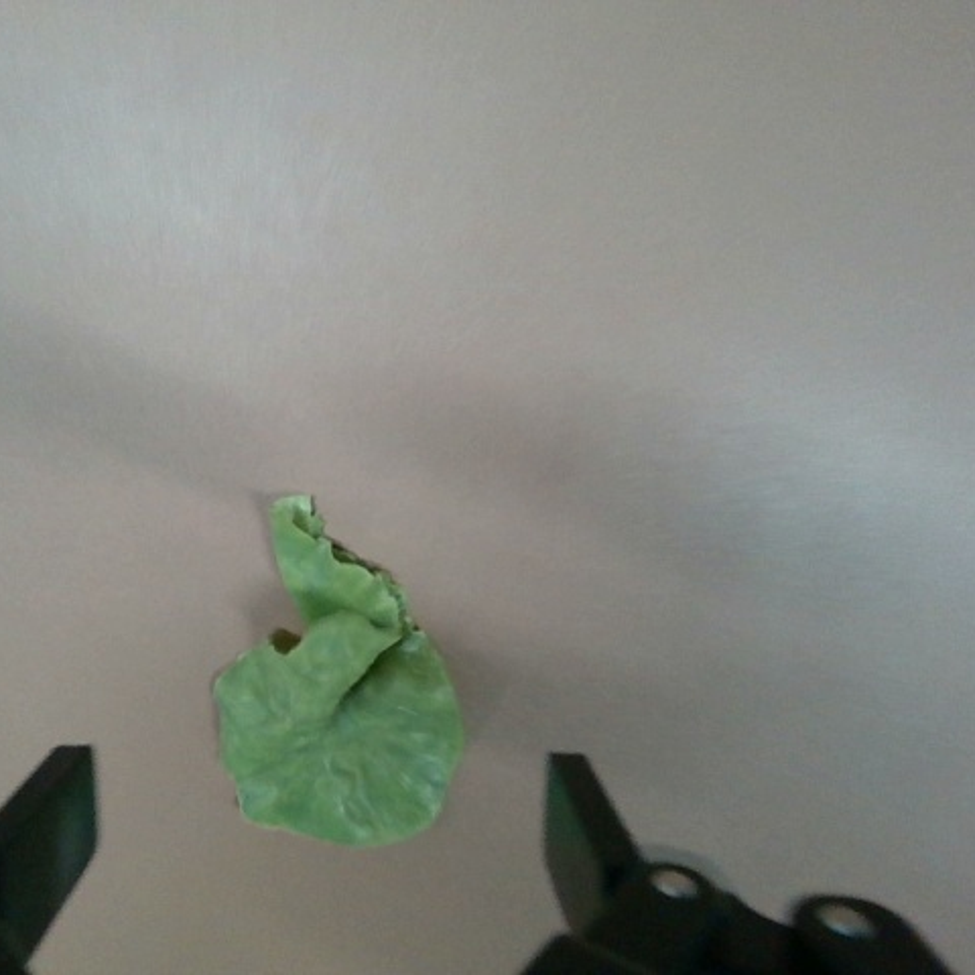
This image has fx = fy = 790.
my fingertips and the leaf at <336, 711>: how far apart? I need it in millimetres. Just the number. -> 149
